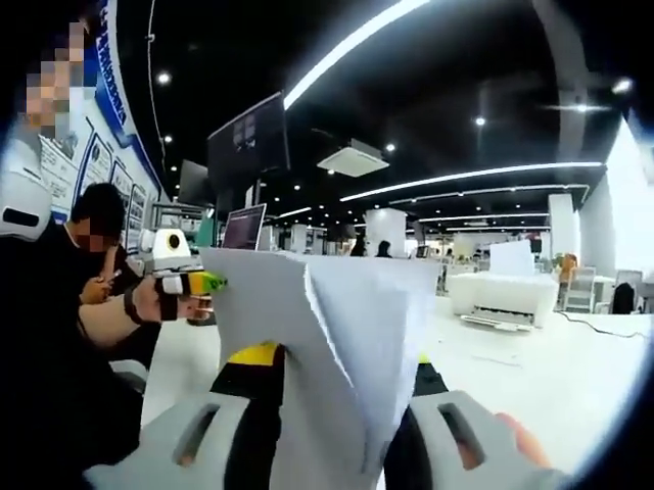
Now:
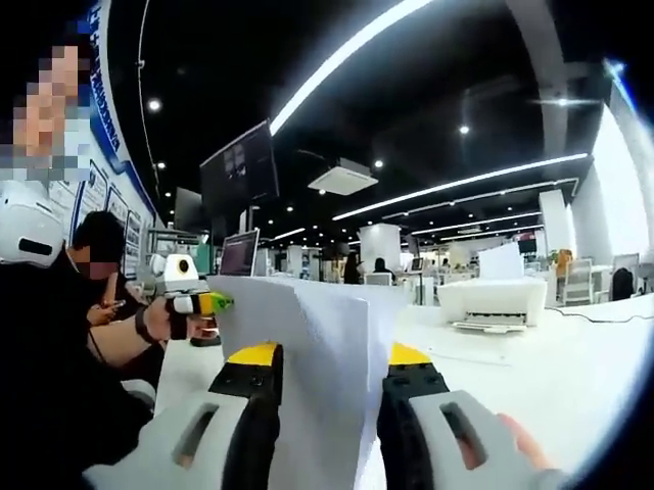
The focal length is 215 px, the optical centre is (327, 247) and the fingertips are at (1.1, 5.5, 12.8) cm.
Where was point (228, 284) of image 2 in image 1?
[232, 258]
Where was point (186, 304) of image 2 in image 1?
[175, 285]
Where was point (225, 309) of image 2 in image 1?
[217, 291]
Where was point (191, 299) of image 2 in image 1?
[181, 279]
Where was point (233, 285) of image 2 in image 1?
[238, 259]
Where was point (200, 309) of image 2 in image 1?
[190, 290]
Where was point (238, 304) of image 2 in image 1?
[240, 286]
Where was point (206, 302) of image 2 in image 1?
[198, 282]
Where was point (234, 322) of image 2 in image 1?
[233, 305]
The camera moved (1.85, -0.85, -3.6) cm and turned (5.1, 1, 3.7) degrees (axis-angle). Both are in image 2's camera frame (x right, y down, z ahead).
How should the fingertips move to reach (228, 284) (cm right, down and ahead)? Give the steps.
In image 1: (232, 258)
Lens distortion: small
Corrected for the turn = (232, 258) rotated by (-5.1, -1, -3.7) degrees = (228, 284)
Shift in x = 228 - 228 = 0 px, too small to triangulate
Depth by eye ≈ 25.8 cm
Right of the camera ≈ -13.0 cm
Down from the camera ≈ 4.8 cm
From the fingertips = (right, down, depth) - fingertips = (-13.0, 4.8, 25.8) - (1.1, 5.5, 12.8) = (-14.1, -0.7, 13.0) cm
Between the fingers? no
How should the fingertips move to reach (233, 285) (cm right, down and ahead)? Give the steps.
In image 1: (238, 259)
Lens distortion: small
Corrected for the turn = (238, 259) rotated by (-5.1, -1, -3.7) degrees = (234, 284)
Shift in x = 234 - 233 = 1 px, too small to triangulate
Depth by eye ≈ 24.4 cm
Right of the camera ≈ -11.6 cm
Down from the camera ≈ 4.6 cm
From the fingertips = (right, down, depth) - fingertips = (-11.6, 4.6, 24.4) - (1.1, 5.5, 12.8) = (-12.7, -0.9, 11.6) cm
Between the fingers? no
